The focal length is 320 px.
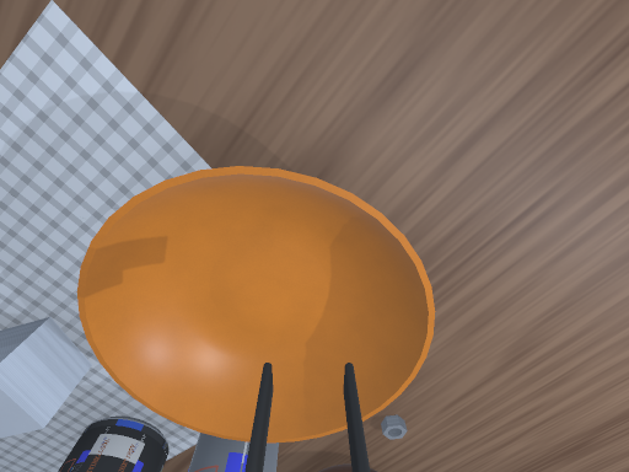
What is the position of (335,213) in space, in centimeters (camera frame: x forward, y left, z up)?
(14.8, -1.0, 1.1)

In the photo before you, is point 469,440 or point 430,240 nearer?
point 430,240

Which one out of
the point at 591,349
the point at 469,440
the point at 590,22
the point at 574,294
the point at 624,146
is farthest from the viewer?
the point at 469,440

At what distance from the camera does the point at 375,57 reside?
0.139m

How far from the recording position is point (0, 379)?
0.167m

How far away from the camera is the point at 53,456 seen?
26.8cm

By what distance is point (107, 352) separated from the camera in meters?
0.162

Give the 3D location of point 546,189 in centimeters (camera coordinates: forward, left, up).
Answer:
(16.6, -12.0, 2.4)

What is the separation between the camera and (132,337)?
0.566 ft

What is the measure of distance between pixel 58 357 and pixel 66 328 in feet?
0.056

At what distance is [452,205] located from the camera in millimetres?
170

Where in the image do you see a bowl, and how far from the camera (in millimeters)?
[254,300], 191 millimeters

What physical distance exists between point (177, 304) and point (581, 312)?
0.816 ft

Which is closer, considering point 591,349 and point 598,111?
point 598,111

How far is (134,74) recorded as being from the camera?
0.141 metres

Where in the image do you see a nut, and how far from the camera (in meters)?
[391,430], 0.248 meters

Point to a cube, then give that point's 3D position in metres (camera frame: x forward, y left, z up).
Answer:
[36, 374], at (0.184, 0.160, -0.080)

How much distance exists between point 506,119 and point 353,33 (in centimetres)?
8.2

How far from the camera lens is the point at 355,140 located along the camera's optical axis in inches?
6.08

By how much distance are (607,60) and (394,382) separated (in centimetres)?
18.1
